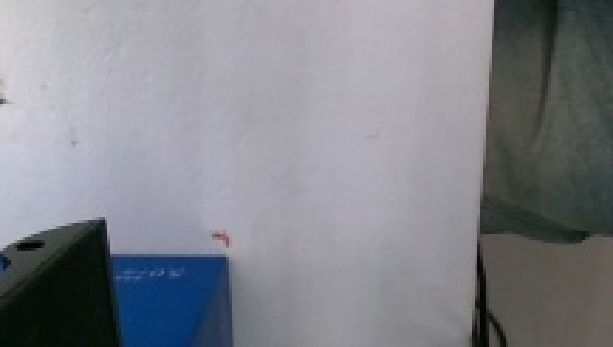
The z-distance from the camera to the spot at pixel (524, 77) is 15.2in.
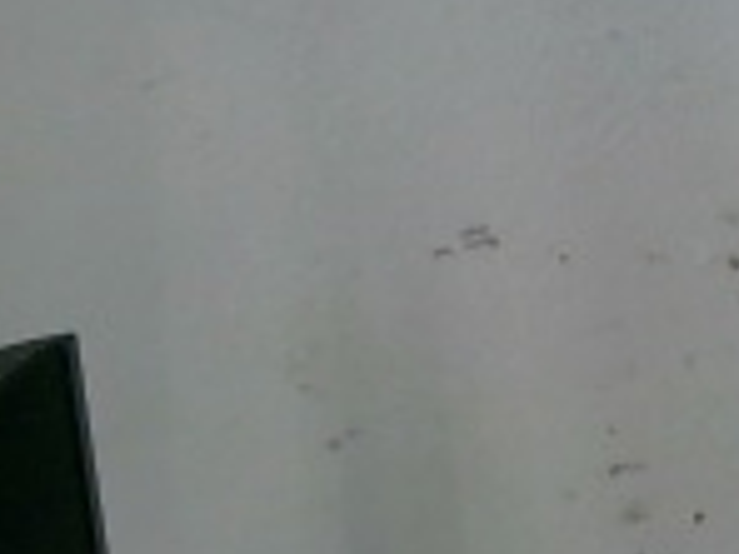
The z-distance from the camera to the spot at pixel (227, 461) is 9.5in.
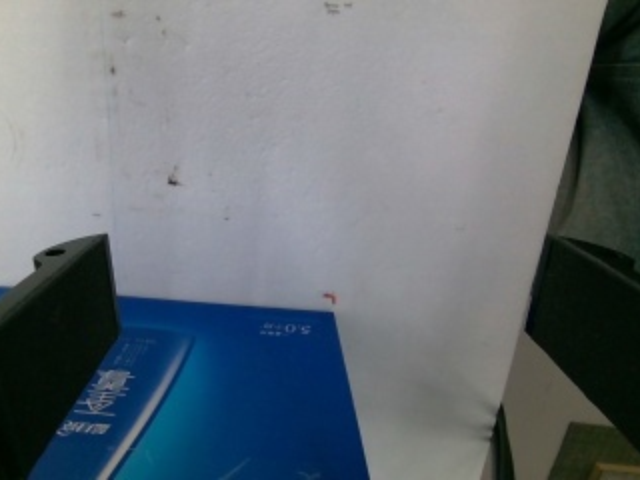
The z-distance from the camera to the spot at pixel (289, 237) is 11.6in.
